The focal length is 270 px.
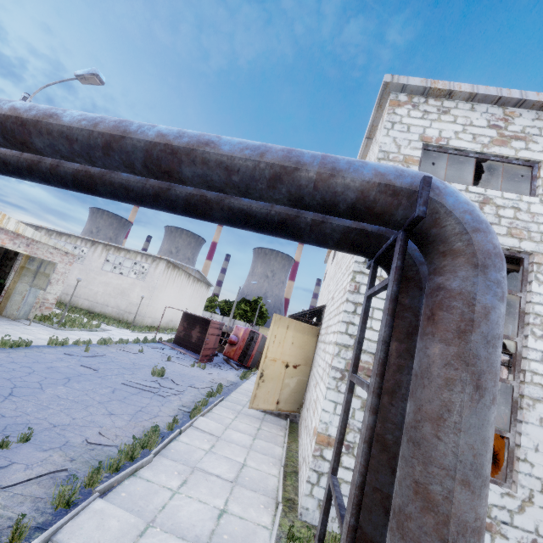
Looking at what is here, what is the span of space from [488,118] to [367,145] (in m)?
3.62

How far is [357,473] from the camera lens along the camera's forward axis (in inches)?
84.0

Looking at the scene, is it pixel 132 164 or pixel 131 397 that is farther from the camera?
pixel 131 397

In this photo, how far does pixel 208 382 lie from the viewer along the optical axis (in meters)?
14.7

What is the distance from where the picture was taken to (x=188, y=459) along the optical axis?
6.72 metres

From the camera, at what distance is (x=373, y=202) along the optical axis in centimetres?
249

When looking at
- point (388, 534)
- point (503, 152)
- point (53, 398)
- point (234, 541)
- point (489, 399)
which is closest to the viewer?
point (489, 399)

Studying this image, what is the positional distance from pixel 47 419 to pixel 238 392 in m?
9.02

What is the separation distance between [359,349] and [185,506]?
474cm

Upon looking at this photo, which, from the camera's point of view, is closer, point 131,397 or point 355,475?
point 355,475

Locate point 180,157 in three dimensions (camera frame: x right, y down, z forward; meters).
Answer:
(-0.93, -1.16, 2.75)

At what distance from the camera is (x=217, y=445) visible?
7.84 m

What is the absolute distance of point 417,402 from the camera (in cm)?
218

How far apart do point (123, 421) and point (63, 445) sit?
1.93 metres

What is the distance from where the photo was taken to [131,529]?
14.0 feet

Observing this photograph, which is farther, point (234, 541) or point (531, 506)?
point (531, 506)

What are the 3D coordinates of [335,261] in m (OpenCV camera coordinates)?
(3.29, -0.50, 13.95)

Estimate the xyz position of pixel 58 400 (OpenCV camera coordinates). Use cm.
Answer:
(-620, 374, 789)

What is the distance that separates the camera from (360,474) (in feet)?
6.98

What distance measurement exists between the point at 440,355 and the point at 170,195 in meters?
3.68

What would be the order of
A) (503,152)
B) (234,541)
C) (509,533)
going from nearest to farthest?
1. (234,541)
2. (509,533)
3. (503,152)

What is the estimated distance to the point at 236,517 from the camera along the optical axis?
5.18 m

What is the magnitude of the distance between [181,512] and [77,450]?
9.00ft
